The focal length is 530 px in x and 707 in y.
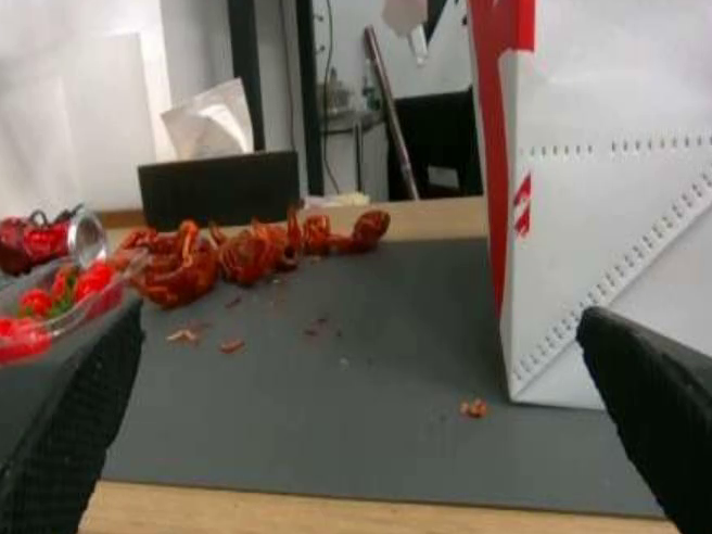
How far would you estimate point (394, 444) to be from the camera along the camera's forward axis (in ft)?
0.828

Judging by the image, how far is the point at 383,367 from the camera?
1.074 feet

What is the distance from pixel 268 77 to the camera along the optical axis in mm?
1131

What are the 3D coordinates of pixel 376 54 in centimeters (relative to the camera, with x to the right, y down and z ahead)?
(9.6, -80.6, 272.3)

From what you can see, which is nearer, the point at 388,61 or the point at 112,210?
the point at 112,210

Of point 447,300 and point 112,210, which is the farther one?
point 112,210

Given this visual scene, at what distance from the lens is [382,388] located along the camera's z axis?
0.302 m

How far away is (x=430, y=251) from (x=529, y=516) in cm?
36.4

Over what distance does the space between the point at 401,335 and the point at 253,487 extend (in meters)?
0.161

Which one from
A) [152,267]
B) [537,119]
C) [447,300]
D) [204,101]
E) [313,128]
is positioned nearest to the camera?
[537,119]

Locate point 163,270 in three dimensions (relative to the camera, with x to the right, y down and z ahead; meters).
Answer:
(-0.189, 0.003, 0.504)

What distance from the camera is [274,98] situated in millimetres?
1169

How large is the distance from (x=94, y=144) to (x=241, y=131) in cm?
28.4

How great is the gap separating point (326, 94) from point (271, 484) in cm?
186.8

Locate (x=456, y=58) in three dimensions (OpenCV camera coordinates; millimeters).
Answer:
(517, -817, 2834)

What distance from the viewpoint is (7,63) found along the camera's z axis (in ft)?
2.975

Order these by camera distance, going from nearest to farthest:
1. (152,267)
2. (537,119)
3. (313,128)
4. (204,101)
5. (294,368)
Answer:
(537,119)
(294,368)
(152,267)
(204,101)
(313,128)

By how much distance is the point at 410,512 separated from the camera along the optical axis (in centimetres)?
20.9

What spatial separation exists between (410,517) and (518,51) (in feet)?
0.526

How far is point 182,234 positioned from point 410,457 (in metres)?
0.396

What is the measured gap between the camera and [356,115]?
6.698ft

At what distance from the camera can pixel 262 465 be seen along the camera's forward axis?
0.247m
